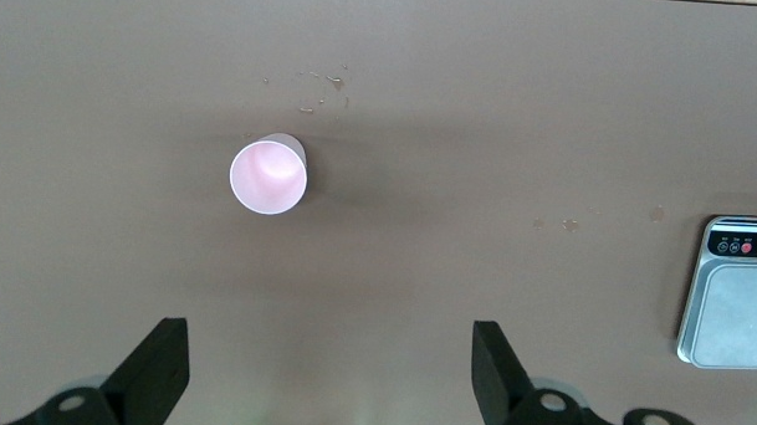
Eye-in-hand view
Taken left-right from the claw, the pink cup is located 0.10 meters to the left.
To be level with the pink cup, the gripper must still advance 0.39 meters.
